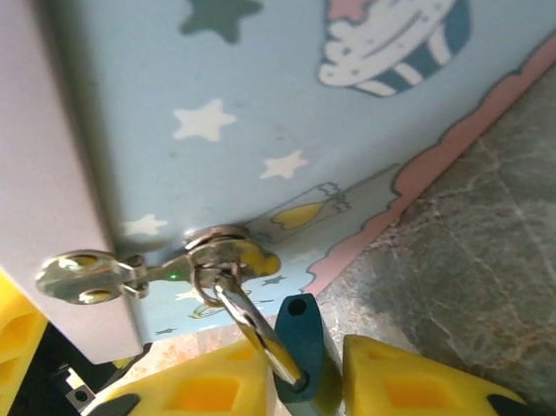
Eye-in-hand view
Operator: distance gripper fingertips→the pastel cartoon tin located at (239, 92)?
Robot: 6.8 cm
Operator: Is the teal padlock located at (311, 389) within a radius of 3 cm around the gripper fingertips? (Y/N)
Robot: Y
